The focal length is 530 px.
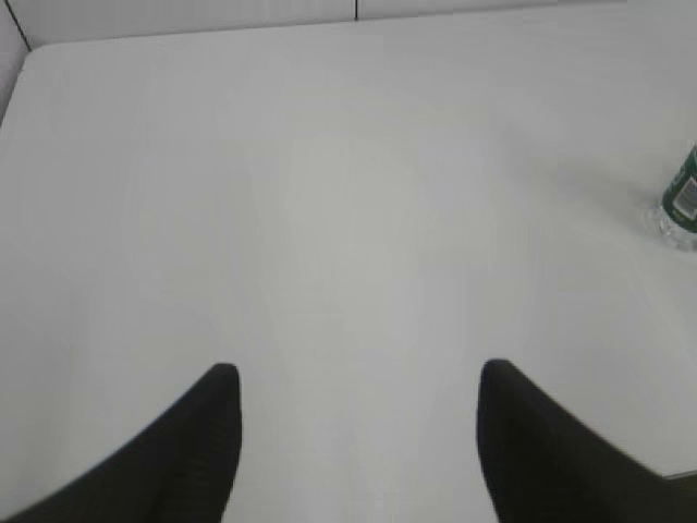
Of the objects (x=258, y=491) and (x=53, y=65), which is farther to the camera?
(x=53, y=65)

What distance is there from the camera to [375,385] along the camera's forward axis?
1.248 feet

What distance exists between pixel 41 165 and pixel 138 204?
0.391 feet

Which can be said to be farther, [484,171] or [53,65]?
[53,65]

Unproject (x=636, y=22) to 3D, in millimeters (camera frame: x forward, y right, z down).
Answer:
(674, 359, -276)

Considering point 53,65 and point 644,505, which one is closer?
point 644,505

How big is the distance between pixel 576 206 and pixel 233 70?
40.2 cm

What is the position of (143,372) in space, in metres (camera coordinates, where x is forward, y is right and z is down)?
(0.389, -0.148, 0.093)

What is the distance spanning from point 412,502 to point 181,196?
326mm

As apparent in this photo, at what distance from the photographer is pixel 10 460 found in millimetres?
351

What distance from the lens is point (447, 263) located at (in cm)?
44.6

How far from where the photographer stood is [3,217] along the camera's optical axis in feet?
1.586

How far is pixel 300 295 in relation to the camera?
1.404 ft

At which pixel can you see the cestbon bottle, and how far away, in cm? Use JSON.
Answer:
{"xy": [682, 203], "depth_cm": 44.4}

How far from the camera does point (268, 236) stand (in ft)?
1.530

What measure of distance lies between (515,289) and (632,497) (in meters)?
0.376

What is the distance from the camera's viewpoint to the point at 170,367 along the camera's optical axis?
0.390 meters

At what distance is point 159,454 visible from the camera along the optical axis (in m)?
0.079
